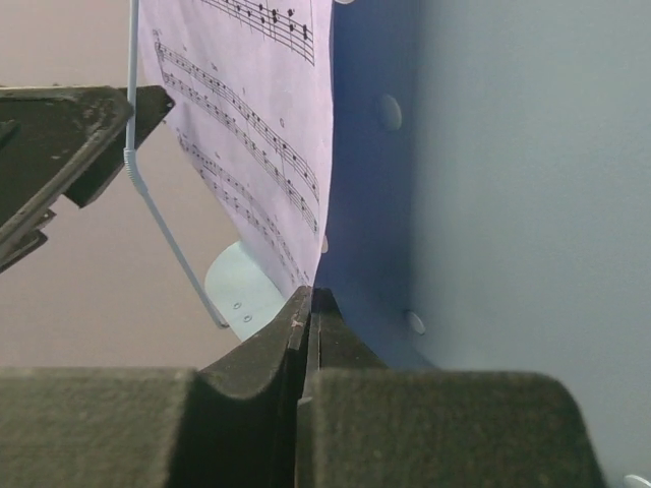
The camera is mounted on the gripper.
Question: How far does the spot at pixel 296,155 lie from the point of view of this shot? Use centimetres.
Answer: Close to 14.2cm.

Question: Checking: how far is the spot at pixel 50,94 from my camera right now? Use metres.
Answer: 0.147m, roughly.

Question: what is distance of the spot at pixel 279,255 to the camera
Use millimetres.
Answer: 203mm.

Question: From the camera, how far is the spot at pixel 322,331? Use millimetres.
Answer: Roughly 101mm.

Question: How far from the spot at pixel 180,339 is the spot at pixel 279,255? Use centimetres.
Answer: Approximately 55.7cm.

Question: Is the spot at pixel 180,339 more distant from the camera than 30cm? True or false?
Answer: true

